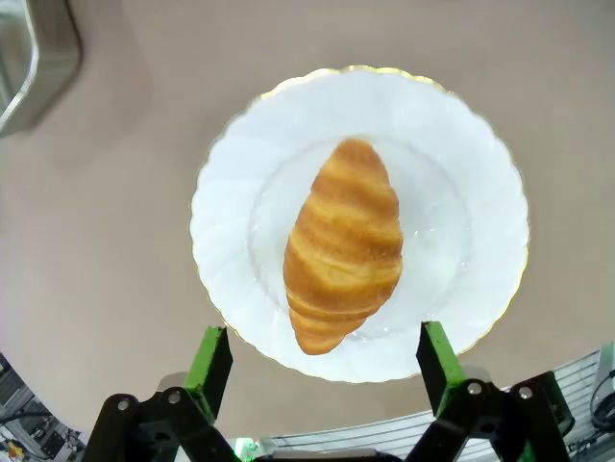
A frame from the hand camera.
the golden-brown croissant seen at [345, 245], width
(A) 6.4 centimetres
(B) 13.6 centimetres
(A)
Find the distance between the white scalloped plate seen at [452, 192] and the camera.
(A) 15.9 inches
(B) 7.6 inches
(B)
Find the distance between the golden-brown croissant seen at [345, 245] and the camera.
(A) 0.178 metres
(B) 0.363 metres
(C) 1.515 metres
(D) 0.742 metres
(A)
